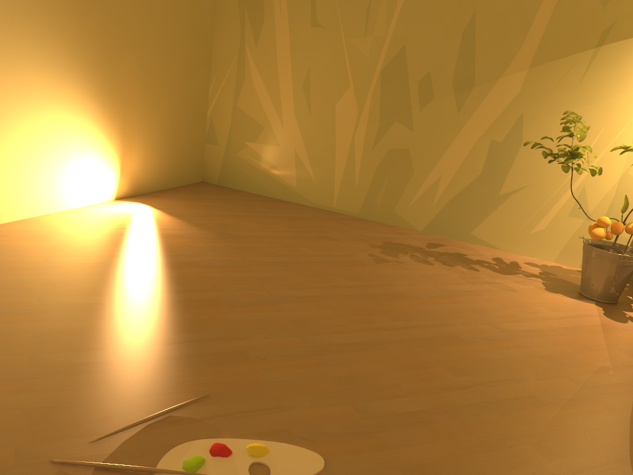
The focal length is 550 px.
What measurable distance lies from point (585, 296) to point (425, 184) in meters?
1.13

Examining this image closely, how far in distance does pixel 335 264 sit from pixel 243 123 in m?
1.56

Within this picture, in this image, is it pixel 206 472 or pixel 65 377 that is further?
pixel 65 377

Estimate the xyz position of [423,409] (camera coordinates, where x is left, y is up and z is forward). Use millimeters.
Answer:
(-296, -474, 1511)

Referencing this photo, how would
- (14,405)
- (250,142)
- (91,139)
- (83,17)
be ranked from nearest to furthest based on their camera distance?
(14,405) → (83,17) → (91,139) → (250,142)

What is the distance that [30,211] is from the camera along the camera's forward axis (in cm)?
263

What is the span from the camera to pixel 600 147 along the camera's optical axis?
9.66ft

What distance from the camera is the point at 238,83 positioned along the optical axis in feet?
12.1

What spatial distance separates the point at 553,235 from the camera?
313cm

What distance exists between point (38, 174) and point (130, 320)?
4.10 ft

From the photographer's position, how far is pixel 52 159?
8.77 ft

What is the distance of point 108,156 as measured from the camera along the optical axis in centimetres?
302

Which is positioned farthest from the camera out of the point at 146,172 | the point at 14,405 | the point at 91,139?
the point at 146,172

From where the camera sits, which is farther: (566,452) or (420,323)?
(420,323)

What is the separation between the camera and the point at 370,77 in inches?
131

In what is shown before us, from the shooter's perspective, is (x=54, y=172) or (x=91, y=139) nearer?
(x=54, y=172)

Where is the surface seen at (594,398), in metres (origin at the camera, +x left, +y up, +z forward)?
(-0.86, -0.50, 1.70)

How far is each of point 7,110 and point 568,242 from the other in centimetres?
292

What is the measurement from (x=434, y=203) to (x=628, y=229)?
111cm

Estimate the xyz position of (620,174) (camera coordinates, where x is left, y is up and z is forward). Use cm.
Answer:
(-163, 34, 294)

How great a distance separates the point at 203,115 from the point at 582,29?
2.36m

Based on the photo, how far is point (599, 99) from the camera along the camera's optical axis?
9.51 ft

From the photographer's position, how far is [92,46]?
2.74 meters
